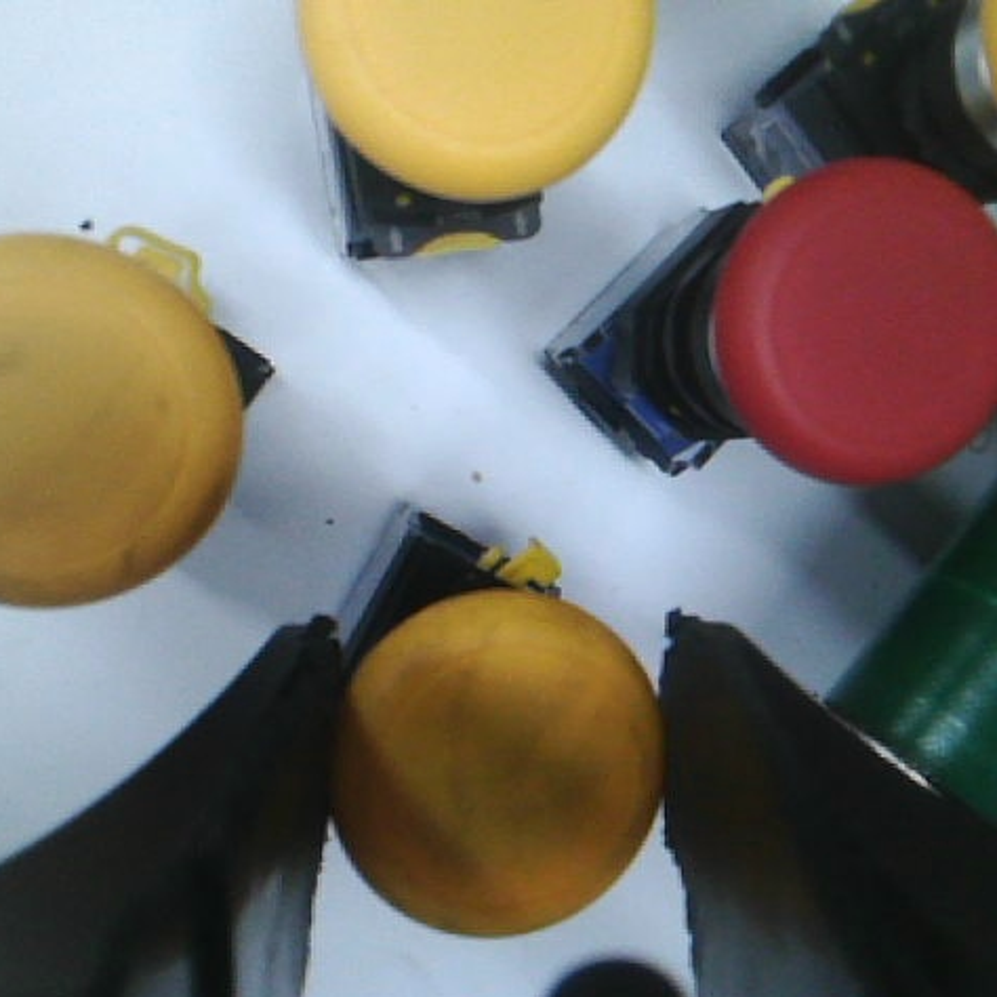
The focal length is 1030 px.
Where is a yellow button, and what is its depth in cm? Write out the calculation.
Pixel: (478, 99)
Edge pixels: (324, 100), (632, 100)
Size in the image = 632 - 324 = 308 px
Actual size ≈ 3.3 cm
Distance from the camera = focal length * actual size / size in the image = 1030 * 3.3 / 308 = 11.0 cm
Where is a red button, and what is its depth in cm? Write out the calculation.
Pixel: (869, 289)
Edge pixels: (867, 158), (867, 482)
Size in the image = 482 - 158 = 324 px
Actual size ≈ 3.8 cm
Distance from the camera = focal length * actual size / size in the image = 1030 * 3.8 / 324 = 12.1 cm
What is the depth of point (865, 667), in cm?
14.2
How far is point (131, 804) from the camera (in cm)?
8.1
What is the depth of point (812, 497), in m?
0.203
